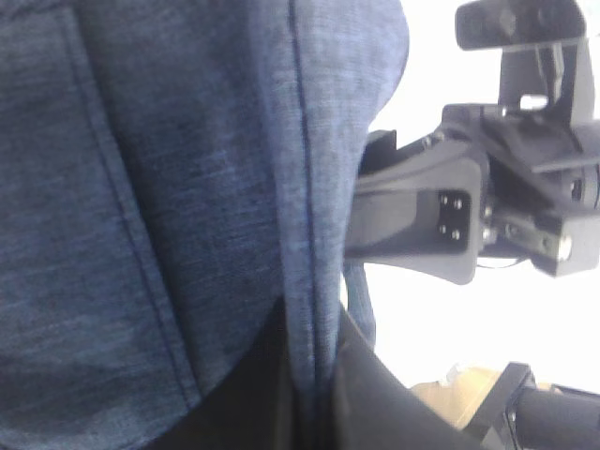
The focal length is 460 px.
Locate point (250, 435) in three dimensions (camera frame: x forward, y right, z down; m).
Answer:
(0.063, -0.007, 0.031)

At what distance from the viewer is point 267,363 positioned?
85 mm

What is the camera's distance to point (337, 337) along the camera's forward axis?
3.68 inches

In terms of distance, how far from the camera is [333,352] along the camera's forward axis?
8.9 cm

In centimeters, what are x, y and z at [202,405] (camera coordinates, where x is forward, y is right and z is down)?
(7.2, -1.5, 3.0)

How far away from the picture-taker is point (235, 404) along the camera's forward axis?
2.85 inches

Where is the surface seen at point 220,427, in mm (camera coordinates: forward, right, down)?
(65, -11, 31)

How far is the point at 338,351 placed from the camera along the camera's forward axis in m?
0.089

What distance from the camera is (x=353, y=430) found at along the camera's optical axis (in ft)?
0.213

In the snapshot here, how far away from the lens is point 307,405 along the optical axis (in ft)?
0.285

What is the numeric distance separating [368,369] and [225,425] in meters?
0.028

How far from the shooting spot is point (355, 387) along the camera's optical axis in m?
0.077

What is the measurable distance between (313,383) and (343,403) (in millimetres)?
15

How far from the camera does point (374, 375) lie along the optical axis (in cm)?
8.1
